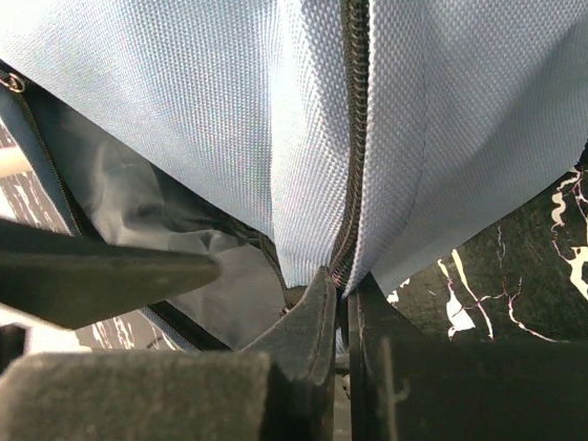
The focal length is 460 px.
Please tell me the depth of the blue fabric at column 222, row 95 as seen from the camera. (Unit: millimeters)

Estimated at 133 mm.

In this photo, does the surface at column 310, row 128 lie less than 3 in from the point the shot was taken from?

no

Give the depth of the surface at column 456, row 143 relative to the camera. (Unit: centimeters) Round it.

Approximately 11 cm.

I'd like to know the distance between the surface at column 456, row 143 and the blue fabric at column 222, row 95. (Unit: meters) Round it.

Around 0.07 m.

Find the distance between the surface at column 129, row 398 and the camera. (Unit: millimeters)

34 mm from the camera.

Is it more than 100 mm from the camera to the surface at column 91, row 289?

yes

